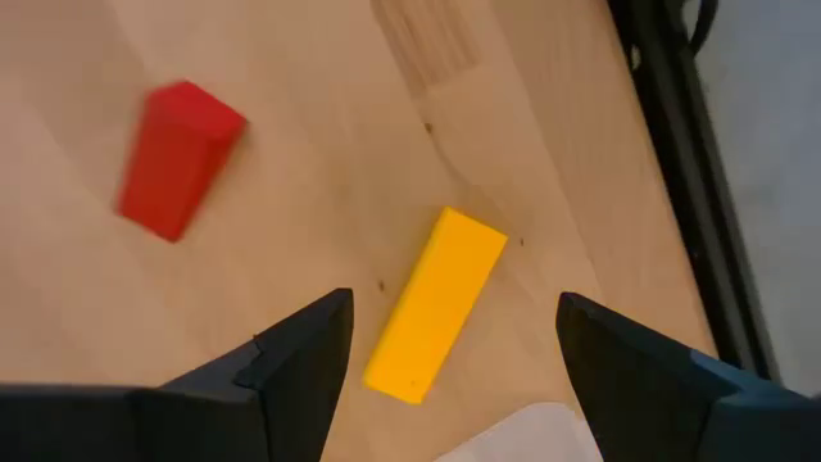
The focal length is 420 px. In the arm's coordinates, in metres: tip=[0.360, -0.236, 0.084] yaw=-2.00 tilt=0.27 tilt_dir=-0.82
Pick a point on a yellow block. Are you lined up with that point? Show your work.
Yellow block: pixel (436, 304)
Where the gripper would land: (418, 258)
Error right in the picture: about 0.009 m
Error up in the picture: about -0.022 m
Picture right, in the arm's axes = (cos(yaw), sin(yaw)) = (cos(-2.00), sin(-2.00)) = (-0.416, -0.909)
Picture up, in the arm's axes = (-sin(yaw), cos(yaw)) = (0.909, -0.416)
Move = error right * picture right + error up * picture up = 0.009 * (-0.416, -0.909) + (-0.022) * (0.909, -0.416) = (-0.024, 0.001) m
New position = tip + move = (0.360, -0.236) + (-0.024, 0.001) = (0.336, -0.235) m
Distance to move = sqrt((-0.024)^2 + 0.001^2) = 0.024 m
Lined up (within 0.02 m)? 0.024 >= 0.02, so no
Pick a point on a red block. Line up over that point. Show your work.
Red block: pixel (178, 157)
Where the gripper would land: (418, 258)
Error right in the picture: about -0.099 m
Error up in the picture: about 0.045 m
Picture right, in the arm's axes = (cos(yaw), sin(yaw)) = (cos(-2.00), sin(-2.00)) = (-0.416, -0.909)
Picture up, in the arm's axes = (-sin(yaw), cos(yaw)) = (0.909, -0.416)
Move = error right * picture right + error up * picture up = -0.099 * (-0.416, -0.909) + 0.045 * (0.909, -0.416) = (0.082, 0.071) m
New position = tip + move = (0.360, -0.236) + (0.082, 0.071) = (0.442, -0.165) m
Distance to move = sqrt(0.082^2 + 0.071^2) = 0.108 m
Lined up before moving (within 0.02 m)? 0.108 >= 0.02, so no
